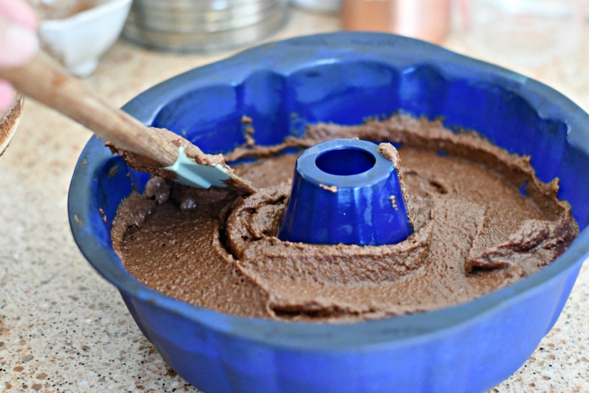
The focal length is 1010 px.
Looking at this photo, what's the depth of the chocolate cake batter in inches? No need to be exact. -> 17in
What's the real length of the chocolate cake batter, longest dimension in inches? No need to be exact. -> 8in
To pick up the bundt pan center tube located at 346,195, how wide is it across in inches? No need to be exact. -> 2in
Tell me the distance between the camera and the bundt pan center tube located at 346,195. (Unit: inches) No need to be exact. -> 17in
